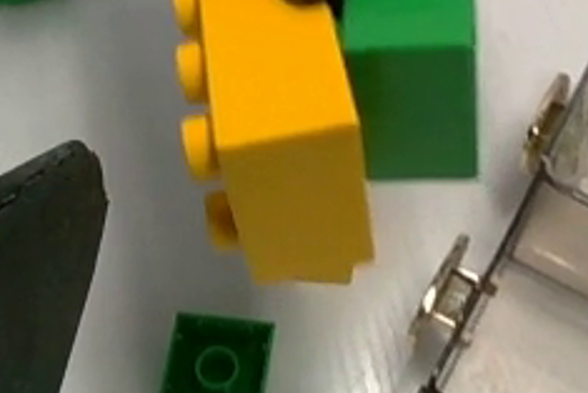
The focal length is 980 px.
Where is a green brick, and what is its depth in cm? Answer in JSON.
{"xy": [411, 46], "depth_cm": 13.9}
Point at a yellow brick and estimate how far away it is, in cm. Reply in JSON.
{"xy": [276, 108], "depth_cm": 13.2}
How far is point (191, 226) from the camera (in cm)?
35.4
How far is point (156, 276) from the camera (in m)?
0.341
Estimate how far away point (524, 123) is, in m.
0.395
